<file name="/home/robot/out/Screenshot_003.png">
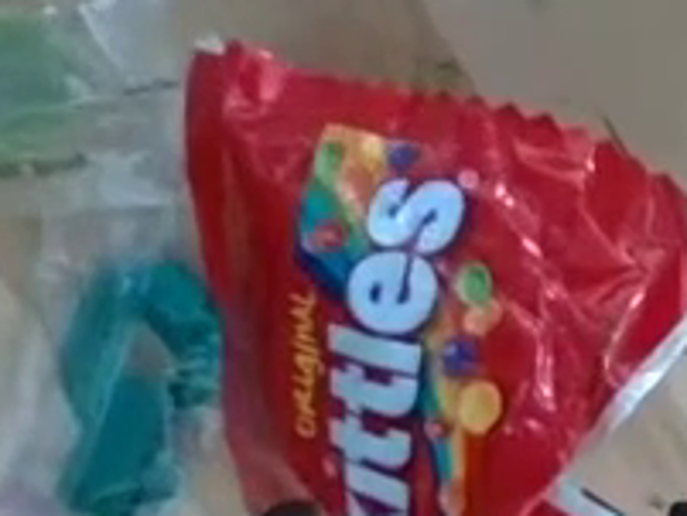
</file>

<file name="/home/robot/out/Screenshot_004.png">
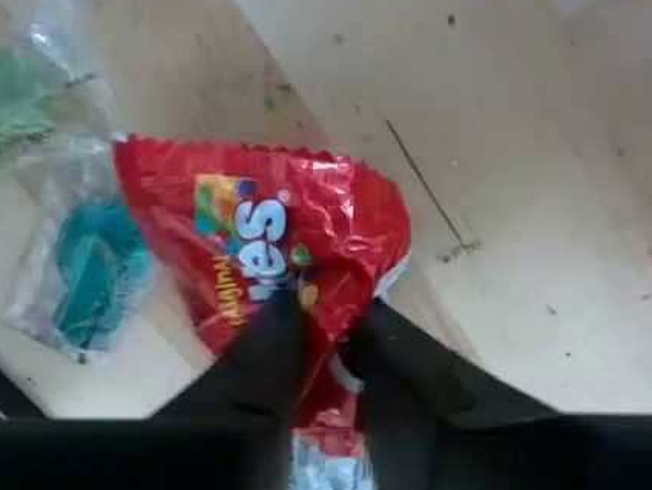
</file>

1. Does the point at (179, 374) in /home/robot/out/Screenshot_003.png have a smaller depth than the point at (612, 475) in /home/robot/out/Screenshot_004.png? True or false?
False
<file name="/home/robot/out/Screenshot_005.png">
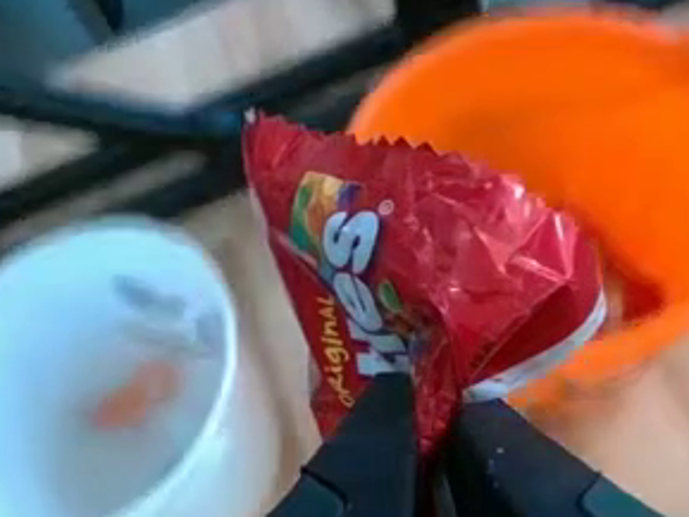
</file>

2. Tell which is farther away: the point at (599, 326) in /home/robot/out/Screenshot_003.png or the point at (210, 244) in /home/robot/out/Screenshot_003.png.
point at (210, 244) in /home/robot/out/Screenshot_003.png
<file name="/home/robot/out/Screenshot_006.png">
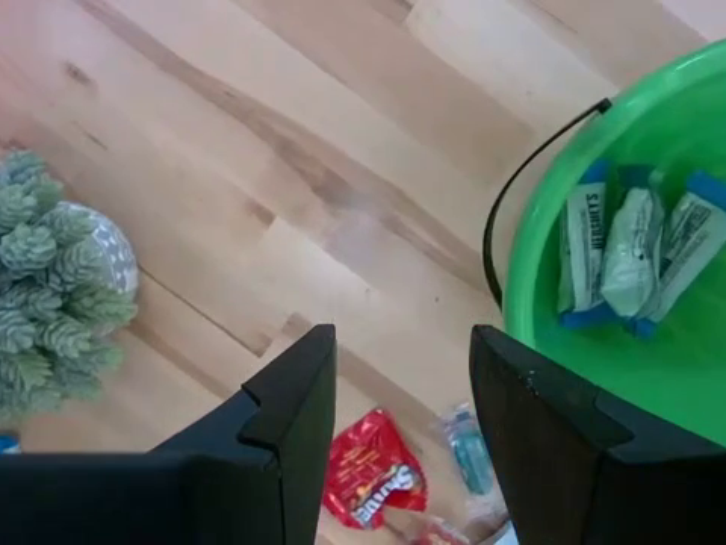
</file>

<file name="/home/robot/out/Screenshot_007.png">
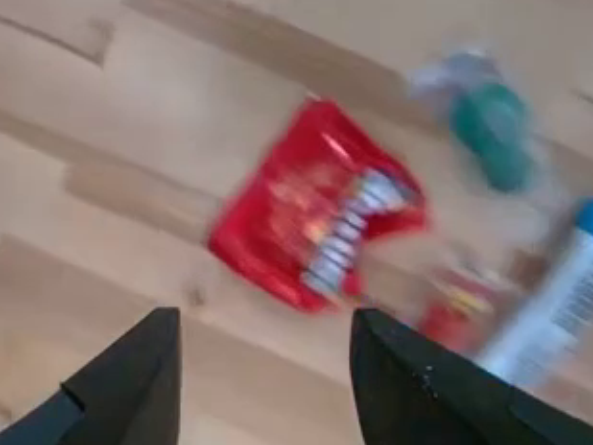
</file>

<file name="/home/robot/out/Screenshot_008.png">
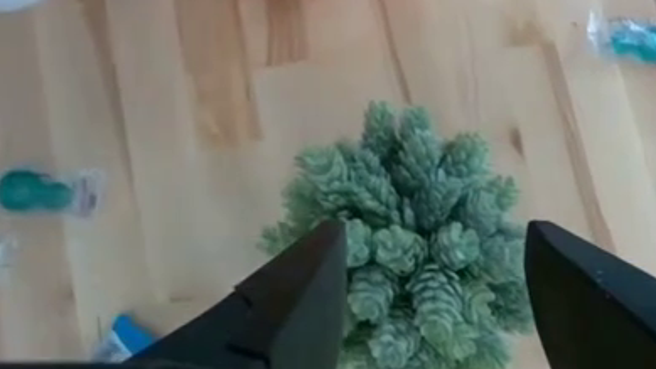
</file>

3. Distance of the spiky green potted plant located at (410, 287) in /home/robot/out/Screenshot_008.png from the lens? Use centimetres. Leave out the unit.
23.6
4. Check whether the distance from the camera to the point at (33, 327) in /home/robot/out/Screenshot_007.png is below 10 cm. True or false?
False
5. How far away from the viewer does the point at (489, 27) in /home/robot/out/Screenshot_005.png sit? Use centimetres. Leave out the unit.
34.0
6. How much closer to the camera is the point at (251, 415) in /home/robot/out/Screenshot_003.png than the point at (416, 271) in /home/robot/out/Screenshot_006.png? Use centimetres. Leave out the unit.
16.1
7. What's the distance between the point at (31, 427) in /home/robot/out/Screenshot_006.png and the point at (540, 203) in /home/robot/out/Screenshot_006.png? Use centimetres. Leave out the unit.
40.3
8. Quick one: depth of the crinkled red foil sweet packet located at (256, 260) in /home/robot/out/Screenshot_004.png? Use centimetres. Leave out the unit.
9.2
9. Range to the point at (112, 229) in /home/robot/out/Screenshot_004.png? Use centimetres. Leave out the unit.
11.8
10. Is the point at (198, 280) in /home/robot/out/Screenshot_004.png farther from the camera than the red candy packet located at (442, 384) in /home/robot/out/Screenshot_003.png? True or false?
False
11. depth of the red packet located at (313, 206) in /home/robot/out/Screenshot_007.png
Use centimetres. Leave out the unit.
25.3
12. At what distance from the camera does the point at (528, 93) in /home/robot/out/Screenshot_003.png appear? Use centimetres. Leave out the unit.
14.2
